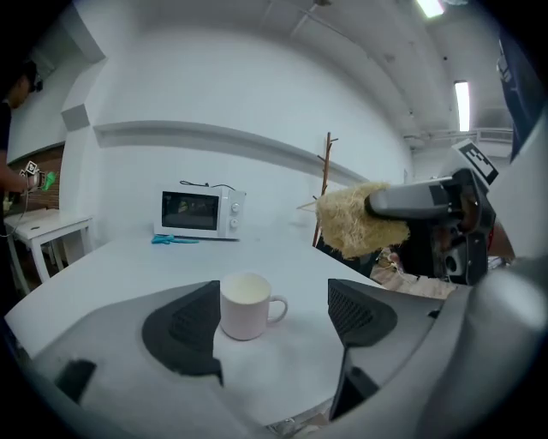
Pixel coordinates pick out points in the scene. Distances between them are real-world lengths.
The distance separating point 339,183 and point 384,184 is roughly 1524 millimeters.
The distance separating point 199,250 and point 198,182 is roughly 678 millimeters.
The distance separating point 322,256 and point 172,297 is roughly 600 millimeters.
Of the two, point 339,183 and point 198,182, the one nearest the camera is point 198,182.
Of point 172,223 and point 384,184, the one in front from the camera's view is point 384,184.
